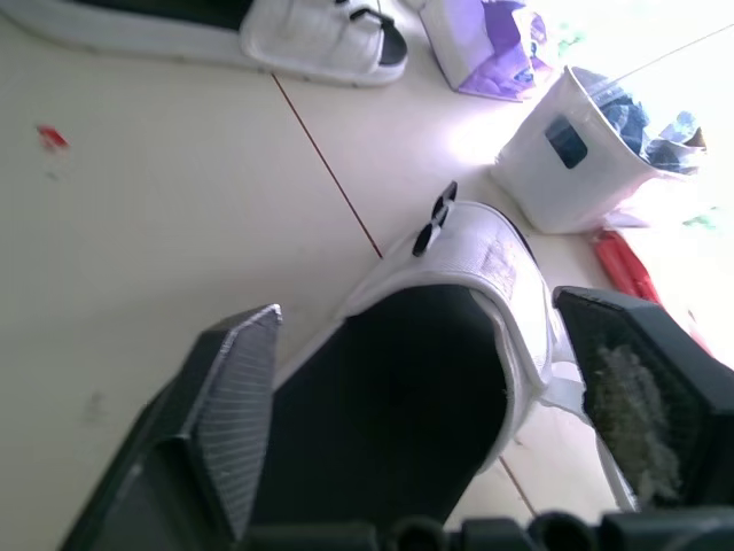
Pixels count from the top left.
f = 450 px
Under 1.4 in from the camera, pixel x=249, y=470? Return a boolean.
False

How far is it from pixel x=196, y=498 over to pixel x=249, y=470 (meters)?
About 0.014 m.

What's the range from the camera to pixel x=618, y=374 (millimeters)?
About 76 mm.

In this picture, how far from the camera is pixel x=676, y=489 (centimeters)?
About 6.3 cm.

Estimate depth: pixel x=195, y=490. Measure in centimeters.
About 6.4 cm.

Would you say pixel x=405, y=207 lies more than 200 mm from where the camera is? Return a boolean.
True

